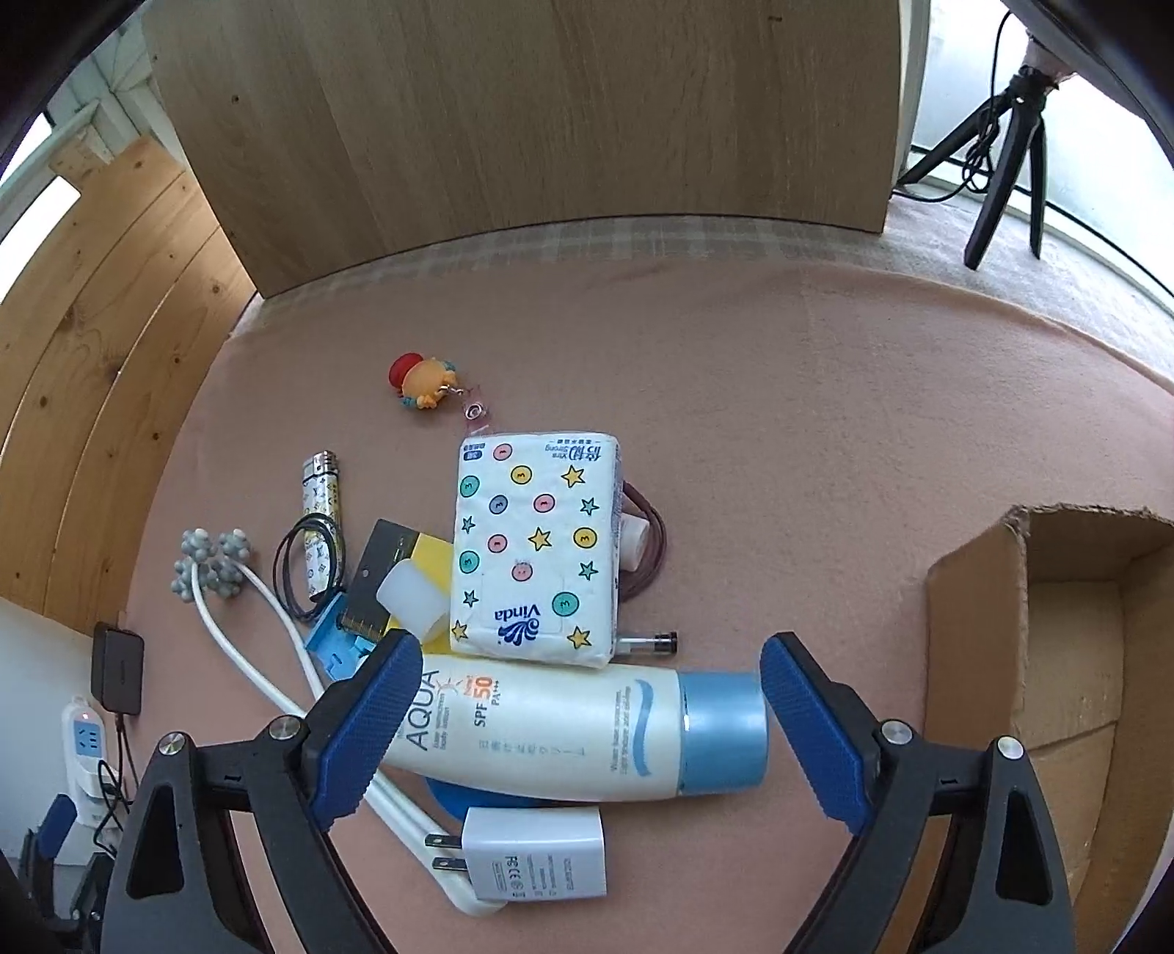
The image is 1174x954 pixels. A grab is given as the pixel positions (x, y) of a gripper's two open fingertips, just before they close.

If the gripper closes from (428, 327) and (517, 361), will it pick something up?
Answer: No

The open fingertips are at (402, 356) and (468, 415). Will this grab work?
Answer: Yes

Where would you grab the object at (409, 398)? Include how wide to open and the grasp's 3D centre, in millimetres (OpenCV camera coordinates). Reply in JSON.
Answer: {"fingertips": [[420, 349], [445, 423]], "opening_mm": 64, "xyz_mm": [-85, -68, 228]}

